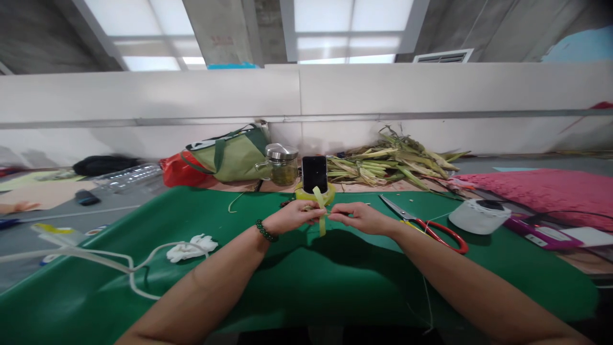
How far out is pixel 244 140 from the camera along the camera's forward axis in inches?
18.99

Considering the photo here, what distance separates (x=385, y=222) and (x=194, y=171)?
0.708 meters

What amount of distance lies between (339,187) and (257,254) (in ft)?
1.210

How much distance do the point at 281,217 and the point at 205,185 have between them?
0.476m

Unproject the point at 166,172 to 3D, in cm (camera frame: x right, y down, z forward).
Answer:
(-48.3, -0.8, 52.5)

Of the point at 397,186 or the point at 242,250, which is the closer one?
the point at 242,250

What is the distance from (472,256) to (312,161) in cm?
45.0

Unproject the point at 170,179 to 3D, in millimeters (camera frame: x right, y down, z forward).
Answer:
(-485, 26, 544)

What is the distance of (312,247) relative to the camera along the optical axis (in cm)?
31.2

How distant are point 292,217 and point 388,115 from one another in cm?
68.4

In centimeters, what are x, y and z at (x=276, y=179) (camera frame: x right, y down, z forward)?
(-9.9, 2.6, 54.8)

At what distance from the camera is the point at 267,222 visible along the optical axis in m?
0.255

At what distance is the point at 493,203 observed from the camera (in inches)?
12.61

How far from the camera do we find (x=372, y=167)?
57.9cm

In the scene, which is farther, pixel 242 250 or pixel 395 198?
pixel 395 198

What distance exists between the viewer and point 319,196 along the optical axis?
308 millimetres

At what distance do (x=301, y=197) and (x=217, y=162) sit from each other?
0.296m

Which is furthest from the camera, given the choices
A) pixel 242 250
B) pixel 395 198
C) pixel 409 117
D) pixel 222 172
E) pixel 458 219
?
pixel 409 117

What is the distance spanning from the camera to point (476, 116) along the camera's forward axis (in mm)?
648

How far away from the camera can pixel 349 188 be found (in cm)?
52.5

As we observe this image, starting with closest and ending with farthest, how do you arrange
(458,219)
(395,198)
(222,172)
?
(458,219) → (395,198) → (222,172)

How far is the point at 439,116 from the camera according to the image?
0.646 meters
